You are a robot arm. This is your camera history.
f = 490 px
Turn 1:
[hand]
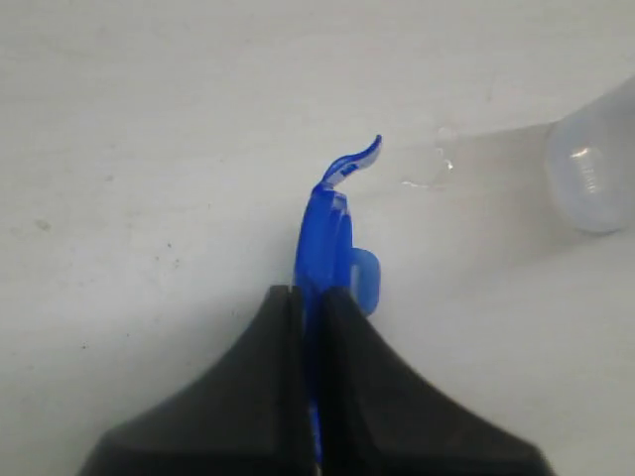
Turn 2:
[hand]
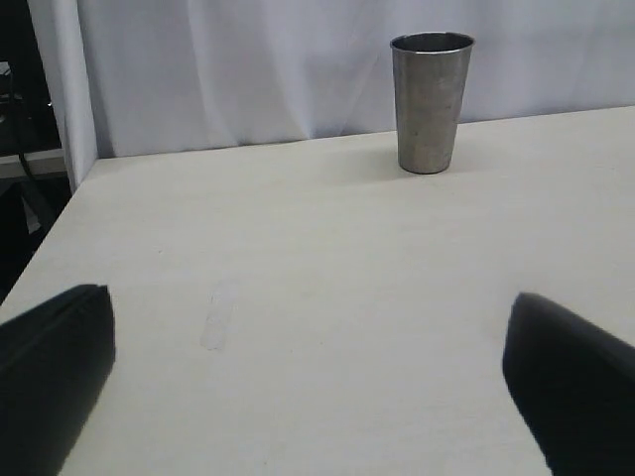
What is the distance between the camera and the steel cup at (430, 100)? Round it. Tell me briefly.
The steel cup at (430, 100) is at a depth of 51 cm.
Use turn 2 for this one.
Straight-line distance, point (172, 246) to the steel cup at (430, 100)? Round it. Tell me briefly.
The actual distance between point (172, 246) and the steel cup at (430, 100) is close to 30 cm.
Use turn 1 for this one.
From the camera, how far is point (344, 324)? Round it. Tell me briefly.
Relative to the camera, point (344, 324) sits at a depth of 10 cm.
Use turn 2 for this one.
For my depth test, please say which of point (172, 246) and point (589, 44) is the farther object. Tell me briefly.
Of point (172, 246) and point (589, 44), the more remote from the camera is point (589, 44).
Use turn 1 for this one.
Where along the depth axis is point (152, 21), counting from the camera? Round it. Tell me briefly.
The estimated depth of point (152, 21) from the camera is 25 cm.
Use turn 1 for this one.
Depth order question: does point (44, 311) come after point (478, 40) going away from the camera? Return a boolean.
false
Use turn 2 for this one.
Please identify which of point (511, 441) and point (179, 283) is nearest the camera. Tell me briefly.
Of point (511, 441) and point (179, 283), the camera is closer to point (511, 441).
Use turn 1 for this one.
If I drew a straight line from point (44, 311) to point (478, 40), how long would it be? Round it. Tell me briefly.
Point (44, 311) and point (478, 40) sit about 26 cm from each other.
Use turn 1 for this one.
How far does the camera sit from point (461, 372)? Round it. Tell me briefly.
Looking through the camera, point (461, 372) is about 24 cm away.
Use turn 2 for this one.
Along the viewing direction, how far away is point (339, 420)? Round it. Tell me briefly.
Relative to the camera, point (339, 420) sits at a depth of 30 cm.
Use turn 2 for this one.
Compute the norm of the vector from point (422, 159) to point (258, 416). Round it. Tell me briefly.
The 3D distance between point (422, 159) and point (258, 416) comes to 35 cm.
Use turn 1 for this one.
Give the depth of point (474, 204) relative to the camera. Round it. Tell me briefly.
In camera coordinates, point (474, 204) has a depth of 25 cm.
